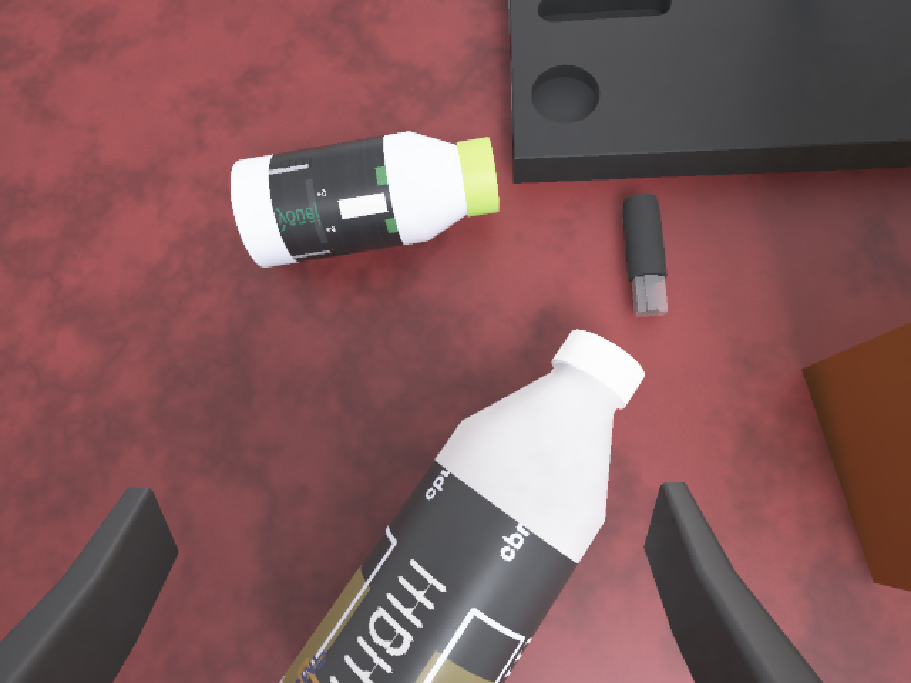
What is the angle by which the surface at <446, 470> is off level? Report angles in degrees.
51

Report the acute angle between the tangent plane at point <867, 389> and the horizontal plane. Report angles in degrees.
90

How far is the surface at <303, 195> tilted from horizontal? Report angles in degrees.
20

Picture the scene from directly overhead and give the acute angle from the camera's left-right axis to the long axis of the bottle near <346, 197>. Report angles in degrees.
8

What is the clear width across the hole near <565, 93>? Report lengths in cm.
3

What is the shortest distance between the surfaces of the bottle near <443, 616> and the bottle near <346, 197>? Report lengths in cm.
6

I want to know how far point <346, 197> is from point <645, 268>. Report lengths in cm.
12

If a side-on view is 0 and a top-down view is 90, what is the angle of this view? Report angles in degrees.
74

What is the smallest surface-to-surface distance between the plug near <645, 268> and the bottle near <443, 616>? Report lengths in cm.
3

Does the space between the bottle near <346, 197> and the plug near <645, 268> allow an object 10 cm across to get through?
No

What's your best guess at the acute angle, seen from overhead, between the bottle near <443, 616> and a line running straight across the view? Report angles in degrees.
55

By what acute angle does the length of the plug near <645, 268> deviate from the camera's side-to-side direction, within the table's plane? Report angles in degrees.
90

